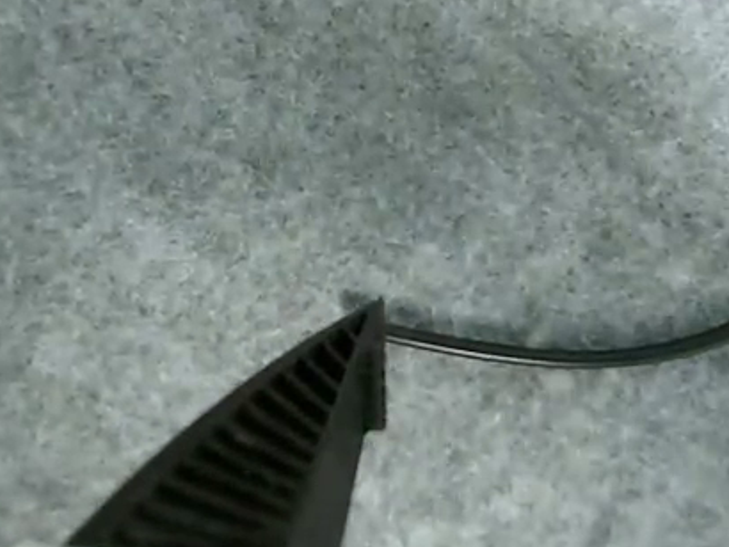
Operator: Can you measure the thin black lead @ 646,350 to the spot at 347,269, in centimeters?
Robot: Looks like 6.3 cm.
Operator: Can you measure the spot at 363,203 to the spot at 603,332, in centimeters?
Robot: Looks like 5.6 cm.
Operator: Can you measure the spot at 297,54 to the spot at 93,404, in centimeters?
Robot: Looks like 8.0 cm.
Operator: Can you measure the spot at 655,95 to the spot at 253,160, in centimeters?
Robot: Looks like 8.6 cm.
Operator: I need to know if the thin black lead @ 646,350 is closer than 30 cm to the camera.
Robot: yes
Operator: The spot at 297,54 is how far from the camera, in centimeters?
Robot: 16.5 cm.
